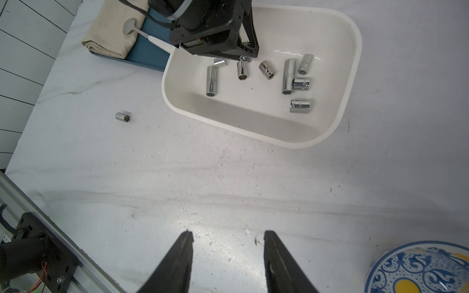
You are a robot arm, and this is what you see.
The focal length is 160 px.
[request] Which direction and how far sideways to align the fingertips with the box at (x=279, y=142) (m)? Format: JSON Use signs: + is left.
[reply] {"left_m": -0.056}
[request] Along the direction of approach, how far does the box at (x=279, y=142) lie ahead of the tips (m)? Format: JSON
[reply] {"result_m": 0.109}
